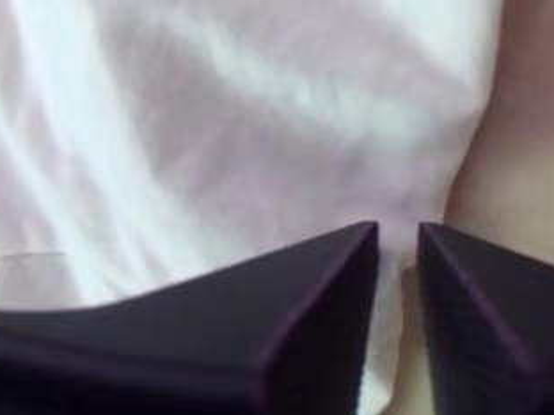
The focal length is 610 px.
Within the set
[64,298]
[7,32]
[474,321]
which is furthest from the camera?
[64,298]

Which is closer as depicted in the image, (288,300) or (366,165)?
(288,300)

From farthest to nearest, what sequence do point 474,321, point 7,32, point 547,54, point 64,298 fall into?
1. point 64,298
2. point 7,32
3. point 547,54
4. point 474,321

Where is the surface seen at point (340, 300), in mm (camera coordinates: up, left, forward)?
(-12, -8, 77)

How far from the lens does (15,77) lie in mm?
144

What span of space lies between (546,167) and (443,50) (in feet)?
0.115

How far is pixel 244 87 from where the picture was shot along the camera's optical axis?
0.116 metres

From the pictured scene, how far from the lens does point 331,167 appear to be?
118mm

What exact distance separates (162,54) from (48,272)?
7.7 centimetres

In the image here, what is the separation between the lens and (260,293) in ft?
0.225

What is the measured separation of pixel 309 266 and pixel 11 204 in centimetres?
11.0

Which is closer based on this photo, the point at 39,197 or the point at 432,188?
the point at 432,188

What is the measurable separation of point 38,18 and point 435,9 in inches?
3.52

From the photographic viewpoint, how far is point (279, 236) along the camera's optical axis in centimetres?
12.5

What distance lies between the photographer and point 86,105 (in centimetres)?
13.1

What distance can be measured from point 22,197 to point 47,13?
0.174 feet

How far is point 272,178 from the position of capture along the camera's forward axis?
0.122m

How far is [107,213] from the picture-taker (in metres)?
0.146

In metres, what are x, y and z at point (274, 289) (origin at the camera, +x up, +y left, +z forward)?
(-0.009, 0.000, 0.070)

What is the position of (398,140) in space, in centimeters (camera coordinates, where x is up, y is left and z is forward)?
(1.2, -2.2, 11.1)

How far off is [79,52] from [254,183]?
4.7cm

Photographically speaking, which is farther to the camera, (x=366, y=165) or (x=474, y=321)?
(x=366, y=165)

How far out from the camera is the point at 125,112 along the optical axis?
0.408ft
